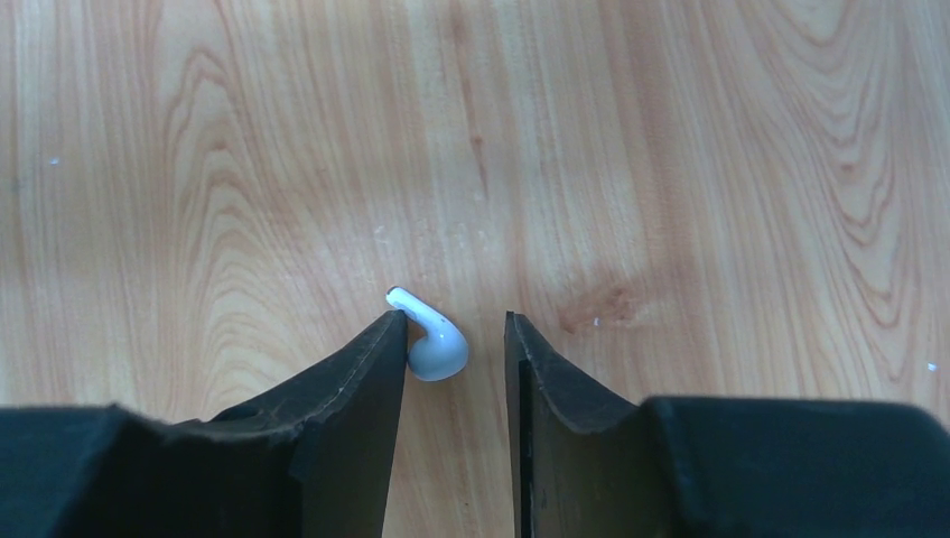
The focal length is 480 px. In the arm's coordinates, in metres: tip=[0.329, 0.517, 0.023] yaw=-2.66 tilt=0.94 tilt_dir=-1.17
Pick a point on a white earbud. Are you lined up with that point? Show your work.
White earbud: pixel (440, 352)
Where the gripper would land if lowered straight down: (450, 323)
Offset right in the image ≈ -0.003 m
Offset up in the image ≈ -0.008 m
Image right, in the arm's axes = (cos(yaw), sin(yaw)) = (cos(-2.66), sin(-2.66)) = (-0.886, -0.463)
Image up, in the arm's axes = (-sin(yaw), cos(yaw)) = (0.463, -0.886)
Move = offset right · image right + offset up · image up = -0.003 · (-0.886, -0.463) + (-0.008) · (0.463, -0.886) = (-0.001, 0.008) m
Goal = tip + move = (0.329, 0.517) + (-0.001, 0.008) = (0.328, 0.525) m
Length of the move = √((-0.001)² + 0.008²) = 0.008 m
Lined up (within 0.02 m)? 0.008 < 0.02, so yes
